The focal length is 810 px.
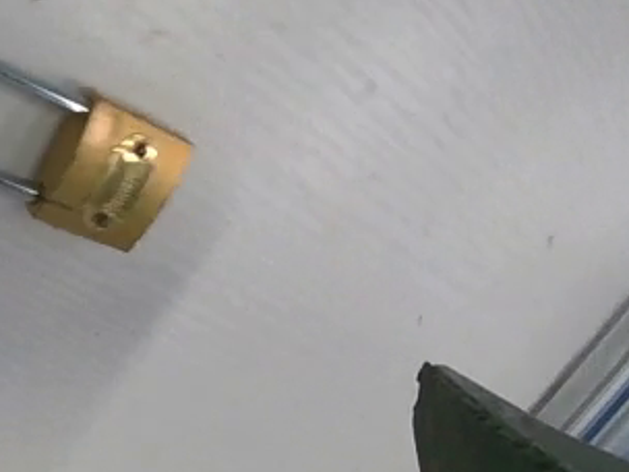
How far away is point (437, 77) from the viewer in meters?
0.223

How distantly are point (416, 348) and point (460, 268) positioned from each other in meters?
0.031

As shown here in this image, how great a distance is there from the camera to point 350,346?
0.256 metres

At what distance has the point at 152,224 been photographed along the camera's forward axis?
194 mm

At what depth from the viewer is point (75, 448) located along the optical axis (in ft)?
0.700

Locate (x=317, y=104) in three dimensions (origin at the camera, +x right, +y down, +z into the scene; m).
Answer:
(0.000, -0.032, 0.205)

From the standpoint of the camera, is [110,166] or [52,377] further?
[52,377]

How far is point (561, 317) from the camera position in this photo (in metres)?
0.312

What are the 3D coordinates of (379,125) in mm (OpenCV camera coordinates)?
(16, -29, 219)

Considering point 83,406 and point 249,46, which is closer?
point 249,46

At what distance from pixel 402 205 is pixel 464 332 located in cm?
6.6

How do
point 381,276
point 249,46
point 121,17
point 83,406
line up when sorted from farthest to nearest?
1. point 381,276
2. point 83,406
3. point 249,46
4. point 121,17

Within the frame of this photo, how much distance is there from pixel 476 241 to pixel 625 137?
6.1 cm

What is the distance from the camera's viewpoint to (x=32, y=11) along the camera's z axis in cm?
15.6

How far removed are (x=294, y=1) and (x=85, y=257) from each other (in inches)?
3.00

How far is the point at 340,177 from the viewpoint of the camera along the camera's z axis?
0.724 feet

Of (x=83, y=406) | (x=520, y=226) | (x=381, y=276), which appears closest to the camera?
(x=83, y=406)

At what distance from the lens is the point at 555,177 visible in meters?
0.270

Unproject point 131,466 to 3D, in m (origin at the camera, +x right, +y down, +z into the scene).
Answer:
(-0.053, 0.067, 0.228)

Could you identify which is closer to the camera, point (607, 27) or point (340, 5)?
point (340, 5)

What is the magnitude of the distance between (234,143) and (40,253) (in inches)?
2.10

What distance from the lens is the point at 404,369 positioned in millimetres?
276

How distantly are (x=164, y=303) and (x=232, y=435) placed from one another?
2.35 inches
